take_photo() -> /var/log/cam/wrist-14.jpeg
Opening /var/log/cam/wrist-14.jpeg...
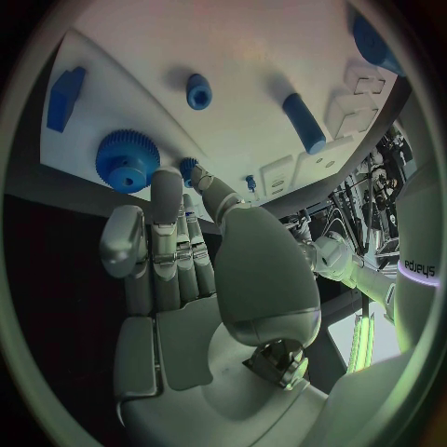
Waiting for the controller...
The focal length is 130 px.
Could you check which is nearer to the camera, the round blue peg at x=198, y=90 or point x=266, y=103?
the round blue peg at x=198, y=90
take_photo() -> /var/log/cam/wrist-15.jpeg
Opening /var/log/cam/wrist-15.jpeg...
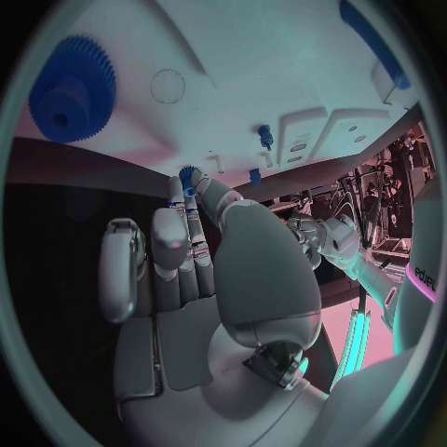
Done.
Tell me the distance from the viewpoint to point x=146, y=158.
approximately 12.2 cm
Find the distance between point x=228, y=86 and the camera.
approximately 6.8 cm
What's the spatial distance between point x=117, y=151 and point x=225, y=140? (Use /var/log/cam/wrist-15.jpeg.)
approximately 11.6 cm
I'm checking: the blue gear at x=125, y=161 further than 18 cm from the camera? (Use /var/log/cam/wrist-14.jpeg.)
no
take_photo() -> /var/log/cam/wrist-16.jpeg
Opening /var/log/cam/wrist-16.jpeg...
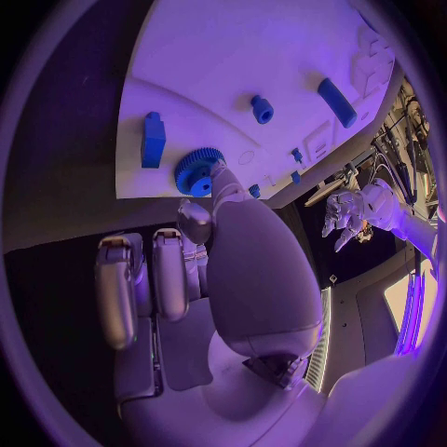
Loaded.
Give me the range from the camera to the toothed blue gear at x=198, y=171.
approximately 12.0 cm
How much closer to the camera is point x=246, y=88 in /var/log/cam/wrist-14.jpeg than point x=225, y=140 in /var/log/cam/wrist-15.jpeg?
6.7 cm
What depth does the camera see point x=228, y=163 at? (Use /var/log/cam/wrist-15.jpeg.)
approximately 18.1 cm
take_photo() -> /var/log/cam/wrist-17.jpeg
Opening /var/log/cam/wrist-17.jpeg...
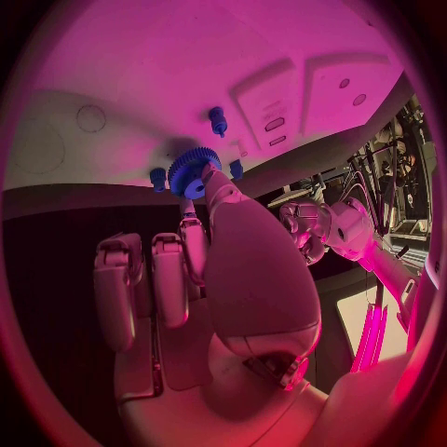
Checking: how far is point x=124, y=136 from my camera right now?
approximately 7.8 cm
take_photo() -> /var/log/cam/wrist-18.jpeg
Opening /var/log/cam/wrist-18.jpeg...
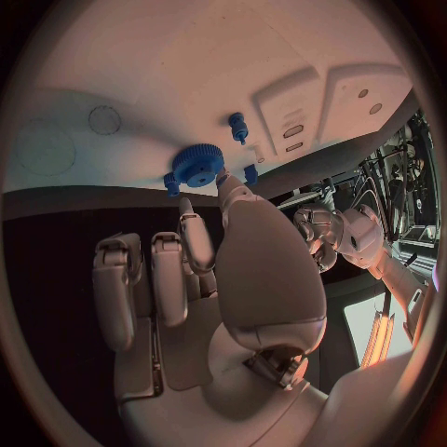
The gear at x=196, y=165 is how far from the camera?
approximately 12.2 cm
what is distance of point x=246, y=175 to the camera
approximately 19.2 cm
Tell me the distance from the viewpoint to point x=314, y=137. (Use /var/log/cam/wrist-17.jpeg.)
approximately 15.7 cm
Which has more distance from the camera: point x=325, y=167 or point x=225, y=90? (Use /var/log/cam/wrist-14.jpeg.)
point x=325, y=167
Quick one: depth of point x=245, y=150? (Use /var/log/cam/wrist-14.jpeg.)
approximately 12.8 cm
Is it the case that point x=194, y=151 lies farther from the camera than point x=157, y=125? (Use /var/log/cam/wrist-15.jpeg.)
yes
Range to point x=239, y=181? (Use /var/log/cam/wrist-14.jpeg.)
approximately 19.2 cm
